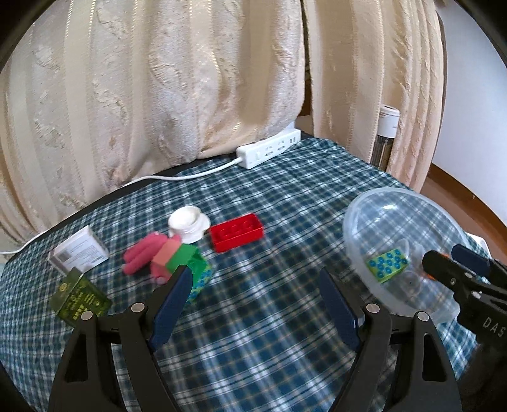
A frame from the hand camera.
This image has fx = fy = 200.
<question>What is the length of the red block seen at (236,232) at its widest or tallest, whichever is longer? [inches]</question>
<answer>2.6</answer>
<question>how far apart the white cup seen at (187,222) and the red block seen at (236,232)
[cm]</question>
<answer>7.7</answer>
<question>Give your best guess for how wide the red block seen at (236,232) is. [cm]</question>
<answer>3.6</answer>
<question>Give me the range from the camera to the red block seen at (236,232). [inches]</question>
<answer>9.5</answer>
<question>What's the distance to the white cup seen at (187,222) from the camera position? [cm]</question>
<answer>26.4</answer>
